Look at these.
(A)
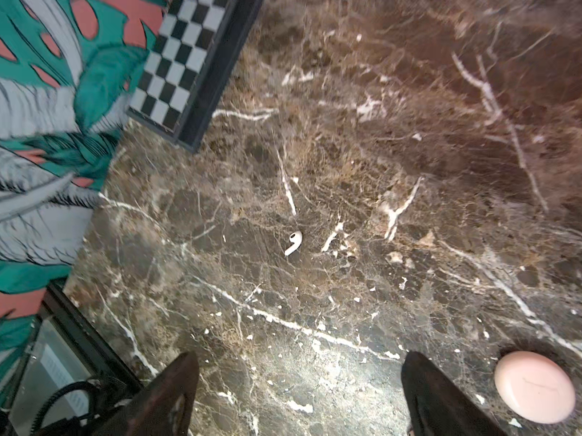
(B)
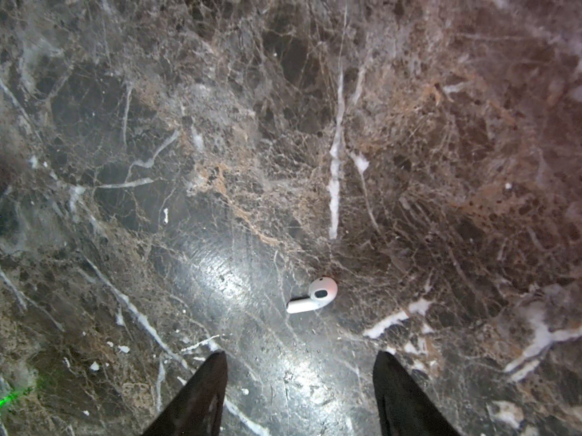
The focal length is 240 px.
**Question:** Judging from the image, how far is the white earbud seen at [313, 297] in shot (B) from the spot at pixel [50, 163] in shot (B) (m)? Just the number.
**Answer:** 0.206

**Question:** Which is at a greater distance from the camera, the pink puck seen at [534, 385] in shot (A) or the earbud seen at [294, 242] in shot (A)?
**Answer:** earbud

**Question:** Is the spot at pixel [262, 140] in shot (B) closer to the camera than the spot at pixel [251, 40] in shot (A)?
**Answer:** yes

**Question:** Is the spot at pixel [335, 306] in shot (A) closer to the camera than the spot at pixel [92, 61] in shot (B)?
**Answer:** no

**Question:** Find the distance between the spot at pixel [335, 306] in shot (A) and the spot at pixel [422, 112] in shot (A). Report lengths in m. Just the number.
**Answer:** 0.219

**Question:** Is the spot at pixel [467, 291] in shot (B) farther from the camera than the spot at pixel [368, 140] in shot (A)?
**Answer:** no

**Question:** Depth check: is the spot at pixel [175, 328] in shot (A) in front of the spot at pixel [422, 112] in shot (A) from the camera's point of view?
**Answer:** no

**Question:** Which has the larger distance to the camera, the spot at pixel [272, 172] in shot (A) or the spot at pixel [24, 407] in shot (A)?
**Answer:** spot at pixel [24, 407] in shot (A)

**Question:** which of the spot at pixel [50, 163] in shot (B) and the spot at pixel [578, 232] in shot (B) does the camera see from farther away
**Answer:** spot at pixel [50, 163] in shot (B)

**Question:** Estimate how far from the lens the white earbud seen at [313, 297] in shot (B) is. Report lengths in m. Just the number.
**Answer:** 0.130

